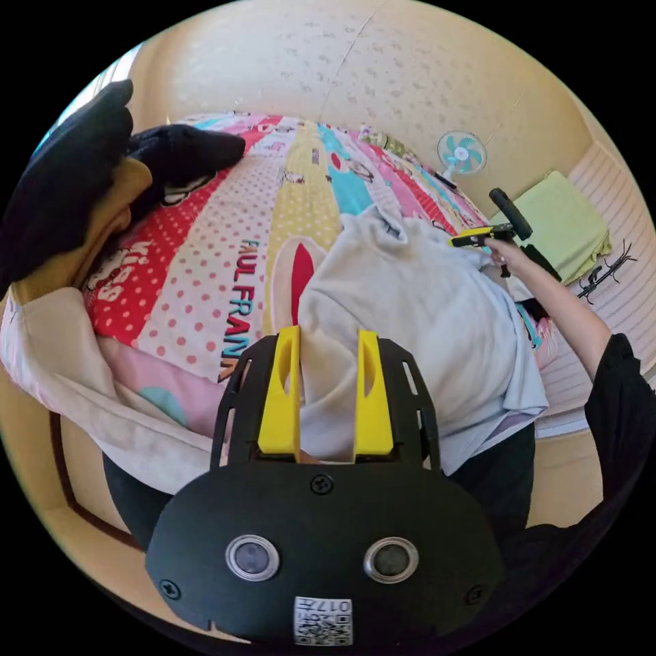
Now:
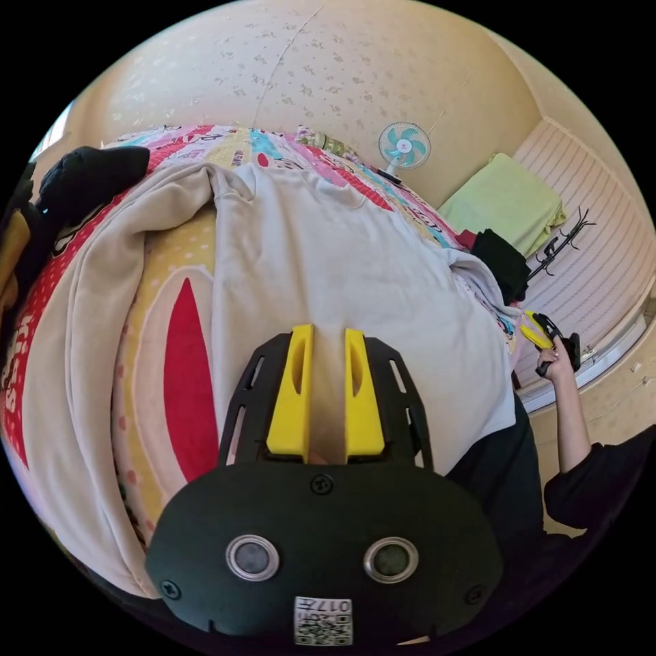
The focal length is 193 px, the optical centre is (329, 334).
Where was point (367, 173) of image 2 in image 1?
[424, 176]
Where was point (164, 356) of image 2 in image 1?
[288, 280]
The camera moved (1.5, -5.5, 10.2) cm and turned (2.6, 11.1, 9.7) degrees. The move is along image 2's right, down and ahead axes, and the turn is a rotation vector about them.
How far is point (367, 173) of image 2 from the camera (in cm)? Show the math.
Match in image 1: (424, 176)
Lens distortion: too large to triangulate
Depth by eye ≈ 94.1 cm
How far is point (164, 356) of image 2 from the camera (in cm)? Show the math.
Match in image 1: (288, 280)
Lens distortion: too large to triangulate
Depth by eye ≈ 10.2 cm
